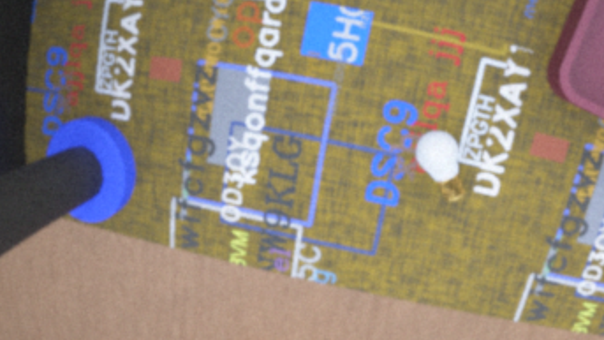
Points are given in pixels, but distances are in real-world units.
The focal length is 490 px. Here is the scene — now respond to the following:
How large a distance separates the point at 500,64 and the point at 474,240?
13.9cm

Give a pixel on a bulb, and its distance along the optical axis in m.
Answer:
(441, 162), 0.328 m

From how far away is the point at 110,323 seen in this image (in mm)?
1679

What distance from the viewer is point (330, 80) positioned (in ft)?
1.183

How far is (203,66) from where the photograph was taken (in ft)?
1.243

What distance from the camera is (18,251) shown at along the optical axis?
66.94 inches

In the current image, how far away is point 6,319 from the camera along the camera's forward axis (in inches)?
71.85

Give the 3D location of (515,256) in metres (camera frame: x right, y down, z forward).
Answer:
(0.169, 0.068, 0.361)

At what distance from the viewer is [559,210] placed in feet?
1.131

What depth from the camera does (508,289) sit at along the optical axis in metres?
0.369

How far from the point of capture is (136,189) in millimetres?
419

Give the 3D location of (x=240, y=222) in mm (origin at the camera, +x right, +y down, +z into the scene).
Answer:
(-51, 43, 405)
